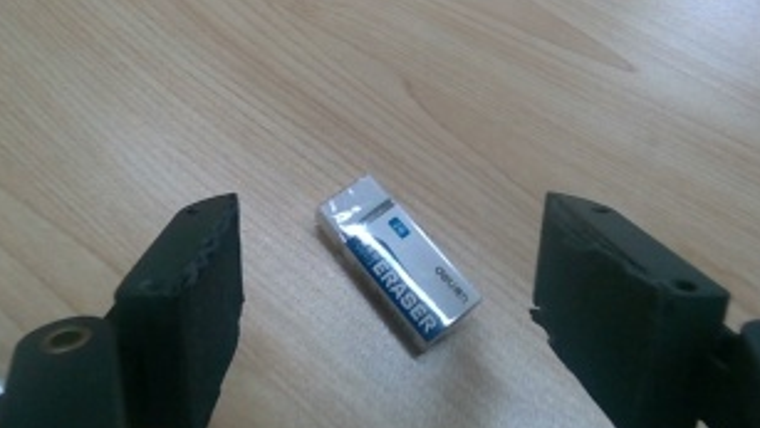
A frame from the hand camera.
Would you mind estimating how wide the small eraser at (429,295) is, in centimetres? 1.8 centimetres
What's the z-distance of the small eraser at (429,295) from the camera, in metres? 0.127 metres
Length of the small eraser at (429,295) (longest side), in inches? 1.7 inches
